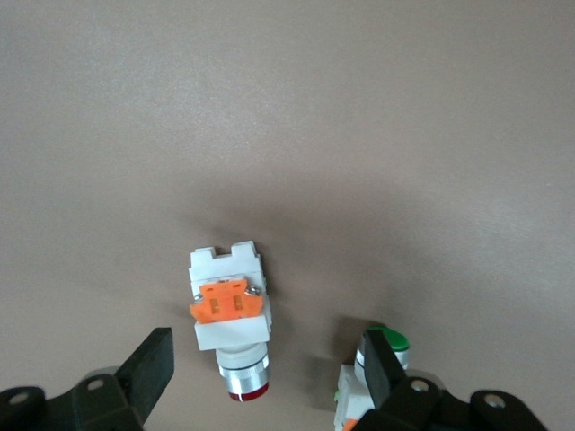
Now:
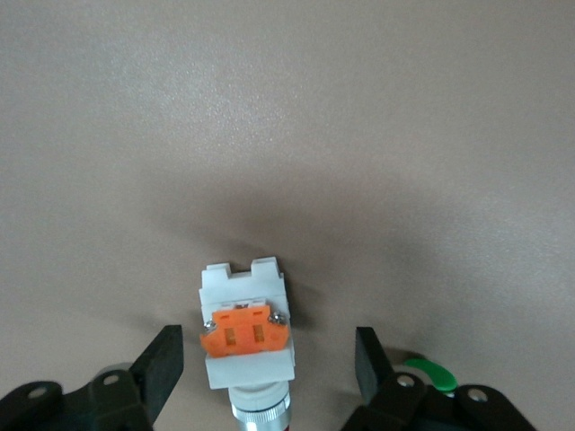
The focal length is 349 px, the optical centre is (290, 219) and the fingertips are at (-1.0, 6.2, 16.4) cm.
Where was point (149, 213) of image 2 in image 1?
[146, 206]
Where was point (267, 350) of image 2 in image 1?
[245, 317]
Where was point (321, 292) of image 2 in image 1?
[294, 270]
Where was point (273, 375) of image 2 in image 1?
[251, 338]
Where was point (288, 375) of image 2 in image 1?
[264, 337]
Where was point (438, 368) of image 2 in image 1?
[395, 334]
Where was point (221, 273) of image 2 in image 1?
[206, 255]
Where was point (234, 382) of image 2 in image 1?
[220, 345]
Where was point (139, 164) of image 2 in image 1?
[137, 166]
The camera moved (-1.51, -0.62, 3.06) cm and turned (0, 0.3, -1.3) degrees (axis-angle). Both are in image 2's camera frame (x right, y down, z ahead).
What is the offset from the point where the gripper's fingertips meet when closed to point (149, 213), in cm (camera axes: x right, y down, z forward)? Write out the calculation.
In image 1: (146, 206)
Lens distortion: small
With the camera's turn undone = (146, 206) rotated by (0, -0.3, 1.3) degrees = (144, 203)
Parallax in y = 203 − 213 = -10 px
Pixels from centre = 203 − 219 = -16 px
Depth = (focal length × move down − pixels from centre × move ahead) / parallax = (349 × (-0.62) − (-16) × 3.06) / (-10) = (-216.38 − (-48.96)) / (-10) = -167.42 / (-10) = 16.7 cm
Right of the camera = (x − centre x) × depth / focal length = (149 − 290) × 16.7 / 349 = -6.7 cm
Down from the camera = (y − centre y) × depth / focal length = (213 − 219) × 16.7 / 349 = -0.3 cm
From the fingertips = (right, down, depth) − fingertips = (-6.7, -0.3, 16.7) − (-1.0, 6.2, 16.4) = (-5.7, -6.5, 0.3) cm
Between the fingers? no
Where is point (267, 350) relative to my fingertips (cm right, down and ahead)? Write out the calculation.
In image 1: (245, 317)
Lens distortion: small
With the camera's turn undone = (245, 317) rotated by (0, -0.3, 1.3) degrees = (241, 316)
Parallax in y = 316 − 350 = -34 px
Pixels from centre = 316 − 219 = 97 px
Depth = (focal length × move down − pixels from centre × move ahead) / parallax = (349 × (-0.62) − 97 × 3.06) / (-34) = (-216.38 − 296.82) / (-34) = -513.2 / (-34) = 15.1 cm
Right of the camera = (x − centre x) × depth / focal length = (267 − 290) × 15.1 / 349 = -1.0 cm
Down from the camera = (y − centre y) × depth / focal length = (350 − 219) × 15.1 / 349 = 5.7 cm
From the fingertips = (right, down, depth) − fingertips = (-1.0, 5.7, 15.1) − (-1.0, 6.2, 16.4) = (0.0, -0.5, -1.3) cm
Between the fingers? yes
